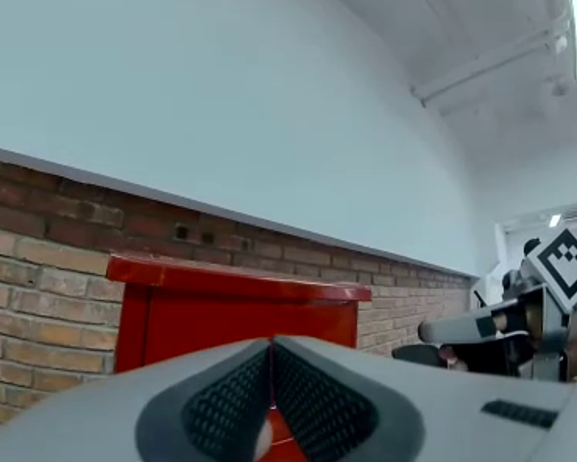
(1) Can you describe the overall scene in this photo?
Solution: The view looks up past a dark, textured gripper toward a red cabinet-like object standing against a brick wall. Above the bricks is a large smooth pale surface, with a white ceiling and pipe at the upper right. On the right there is some robotic-looking equipment with a black-and-white square marker.
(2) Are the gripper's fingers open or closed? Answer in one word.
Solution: Closed
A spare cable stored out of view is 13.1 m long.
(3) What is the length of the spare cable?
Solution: 13.1 m
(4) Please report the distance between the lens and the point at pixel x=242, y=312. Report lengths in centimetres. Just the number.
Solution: 25.2
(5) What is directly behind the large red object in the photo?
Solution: A brick wall is behind the red object.
